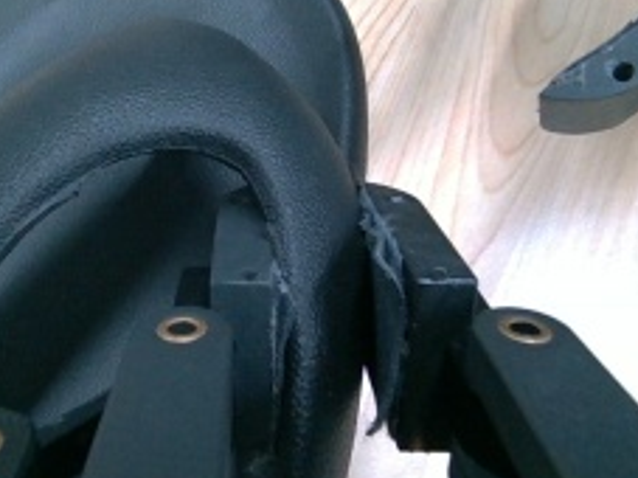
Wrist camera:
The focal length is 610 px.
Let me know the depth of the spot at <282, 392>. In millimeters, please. 79 mm, roughly.
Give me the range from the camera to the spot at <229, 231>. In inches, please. Roughly 3.3 in.
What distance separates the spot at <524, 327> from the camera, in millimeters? About 75 mm.
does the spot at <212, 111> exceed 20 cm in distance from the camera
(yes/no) No
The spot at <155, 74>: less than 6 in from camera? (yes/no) Yes
